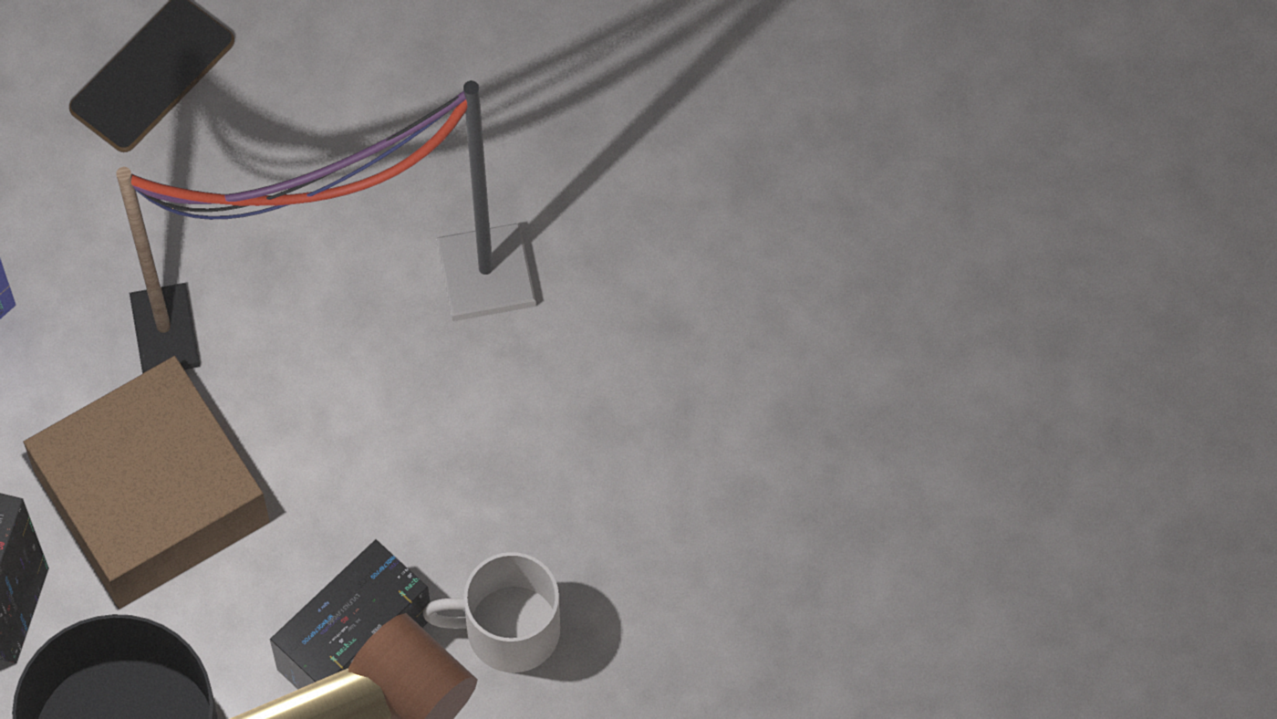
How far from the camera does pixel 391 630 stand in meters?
2.959

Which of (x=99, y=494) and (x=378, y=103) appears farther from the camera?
(x=378, y=103)

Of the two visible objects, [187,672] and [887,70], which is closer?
[187,672]

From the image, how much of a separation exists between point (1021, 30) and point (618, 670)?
73.6cm

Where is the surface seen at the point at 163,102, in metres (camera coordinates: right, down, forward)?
(-0.440, -0.238, 3.752)

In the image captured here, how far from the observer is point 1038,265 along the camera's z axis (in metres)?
3.694

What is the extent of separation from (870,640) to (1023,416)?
25.6cm

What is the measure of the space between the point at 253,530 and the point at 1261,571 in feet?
2.926

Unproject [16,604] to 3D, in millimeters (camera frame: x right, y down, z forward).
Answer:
(-536, 211, 3488)

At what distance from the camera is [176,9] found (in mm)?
3791

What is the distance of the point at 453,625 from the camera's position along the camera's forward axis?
3530 mm

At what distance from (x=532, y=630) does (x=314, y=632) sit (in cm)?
20.2

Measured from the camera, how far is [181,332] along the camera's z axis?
3.651 meters

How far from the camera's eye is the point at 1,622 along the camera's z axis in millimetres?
3449

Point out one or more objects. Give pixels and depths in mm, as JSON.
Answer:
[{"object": "mug", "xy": [506, 612], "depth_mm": 3555}]

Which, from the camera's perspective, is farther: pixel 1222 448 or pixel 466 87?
pixel 1222 448

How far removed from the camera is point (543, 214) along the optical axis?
146.25 inches

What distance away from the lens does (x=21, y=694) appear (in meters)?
3.440
